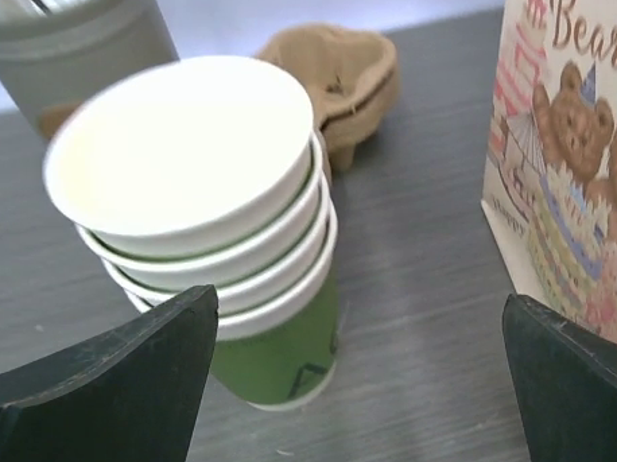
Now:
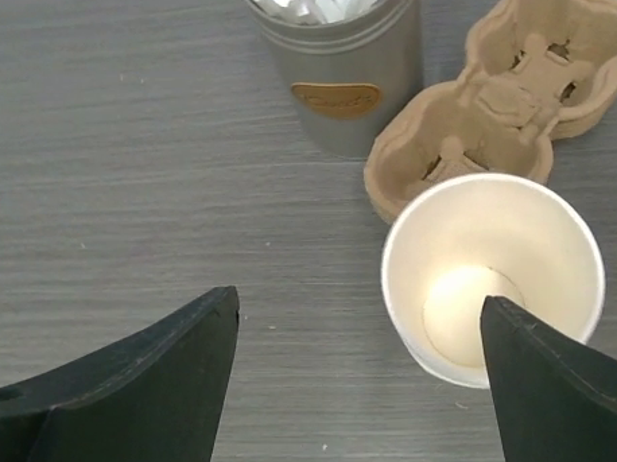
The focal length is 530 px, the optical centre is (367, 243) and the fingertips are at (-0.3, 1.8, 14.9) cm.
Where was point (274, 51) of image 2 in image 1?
[0, 73]
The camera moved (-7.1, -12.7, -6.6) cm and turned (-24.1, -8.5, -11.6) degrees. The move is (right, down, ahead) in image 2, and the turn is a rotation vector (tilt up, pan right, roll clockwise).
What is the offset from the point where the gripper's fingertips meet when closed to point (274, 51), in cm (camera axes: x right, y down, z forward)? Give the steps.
In image 1: (0, 73)
Lens distortion: small
Corrected for the turn = (0, 73) rotated by (24.1, 8.5, 11.6) degrees = (92, -283)
Parallax in y = -283 - 51 = -334 px
Pixels from centre = -283 - 243 = -526 px
Depth = (focal length × move down - pixels from centre × move ahead) / parallax = (530 × (-12.7) - (-526) × (-6.6)) / (-334) = (-6731 - 3471.6) / (-334) = -10202.6 / (-334) = 30.5 cm
Right of the camera = (x - centre x) × depth / focal length = (274 - 367) × 30.5 / 530 = -5.4 cm
Down from the camera = (y - centre y) × depth / focal length = (51 - 243) × 30.5 / 530 = -11.0 cm
From the fingertips = (right, down, depth) - fingertips = (-5.4, -11.0, 30.5) - (-0.3, 1.8, 14.9) = (-5.1, -12.8, 15.6) cm
Would the fingertips close on that exact spot? no
